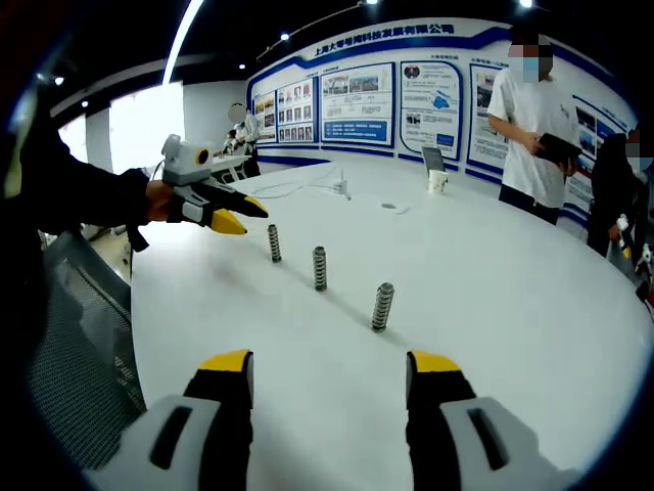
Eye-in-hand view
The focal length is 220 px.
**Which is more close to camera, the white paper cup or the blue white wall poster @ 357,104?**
the white paper cup

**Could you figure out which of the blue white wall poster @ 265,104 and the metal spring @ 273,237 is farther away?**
the blue white wall poster

